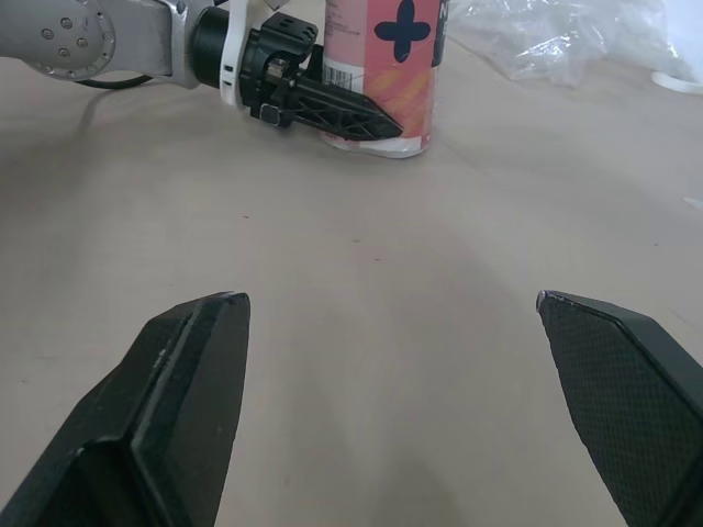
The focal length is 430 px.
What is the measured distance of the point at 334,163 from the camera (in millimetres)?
288

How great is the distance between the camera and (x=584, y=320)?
0.081 metres

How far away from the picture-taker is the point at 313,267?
8.09 inches

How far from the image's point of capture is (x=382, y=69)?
0.247m

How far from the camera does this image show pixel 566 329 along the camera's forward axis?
8.9 cm

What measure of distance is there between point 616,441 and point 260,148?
27.1 centimetres

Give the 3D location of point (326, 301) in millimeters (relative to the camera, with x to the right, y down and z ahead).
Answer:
(-11, 15, 189)

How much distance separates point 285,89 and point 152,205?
0.104 meters

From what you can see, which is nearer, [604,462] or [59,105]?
[604,462]

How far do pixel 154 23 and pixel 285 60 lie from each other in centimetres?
8.0

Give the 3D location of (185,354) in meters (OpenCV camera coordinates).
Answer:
(-0.025, 0.013, 0.065)

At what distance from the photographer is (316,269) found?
0.670ft

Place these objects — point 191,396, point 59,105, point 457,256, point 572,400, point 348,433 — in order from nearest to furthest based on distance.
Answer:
point 191,396, point 572,400, point 348,433, point 457,256, point 59,105

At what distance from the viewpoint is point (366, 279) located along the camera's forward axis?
203 mm

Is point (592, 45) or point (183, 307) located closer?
point (183, 307)

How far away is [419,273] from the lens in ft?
0.692

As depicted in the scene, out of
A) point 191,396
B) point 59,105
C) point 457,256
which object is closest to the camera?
point 191,396

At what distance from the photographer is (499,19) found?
1.469 feet

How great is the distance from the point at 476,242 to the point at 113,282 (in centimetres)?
17.9

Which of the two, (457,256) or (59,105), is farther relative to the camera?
(59,105)

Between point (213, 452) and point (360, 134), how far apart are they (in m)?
0.228

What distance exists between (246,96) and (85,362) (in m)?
0.189

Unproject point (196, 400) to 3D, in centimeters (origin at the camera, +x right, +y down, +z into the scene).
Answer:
(-2.3, 2.0, 6.4)
